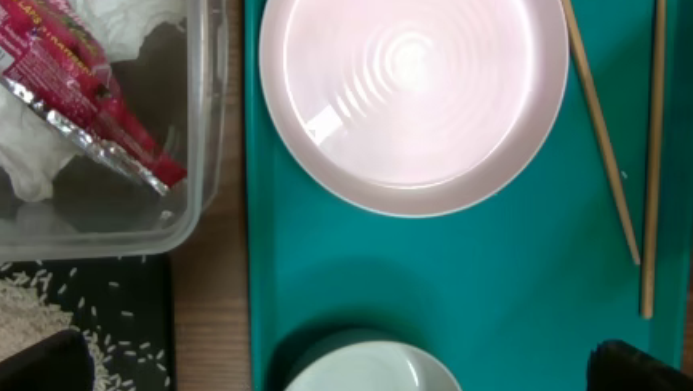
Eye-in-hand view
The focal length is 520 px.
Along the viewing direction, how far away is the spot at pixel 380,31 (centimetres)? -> 31
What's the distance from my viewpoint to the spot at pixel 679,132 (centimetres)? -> 36
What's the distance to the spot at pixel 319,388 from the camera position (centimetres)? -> 34
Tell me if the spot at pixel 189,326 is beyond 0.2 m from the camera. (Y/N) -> Y
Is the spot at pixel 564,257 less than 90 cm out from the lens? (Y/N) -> Y
